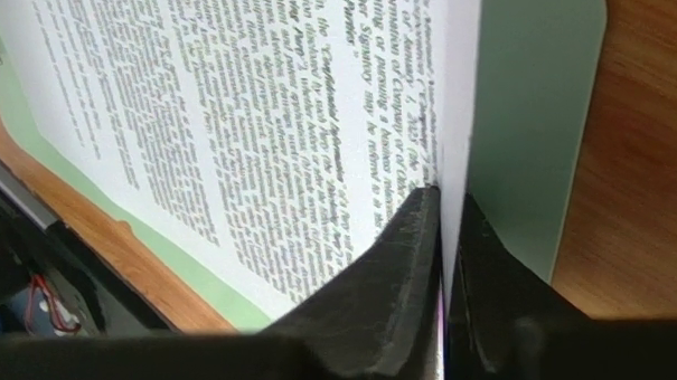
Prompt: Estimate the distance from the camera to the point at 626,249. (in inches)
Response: 4.9 in.

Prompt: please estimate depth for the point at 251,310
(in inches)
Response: 11.6 in.

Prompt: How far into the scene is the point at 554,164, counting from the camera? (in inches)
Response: 4.9 in.

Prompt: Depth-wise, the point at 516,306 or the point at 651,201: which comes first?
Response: The point at 516,306.

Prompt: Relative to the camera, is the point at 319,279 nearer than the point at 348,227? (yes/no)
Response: No.

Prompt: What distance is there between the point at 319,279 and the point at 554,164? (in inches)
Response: 4.6 in.

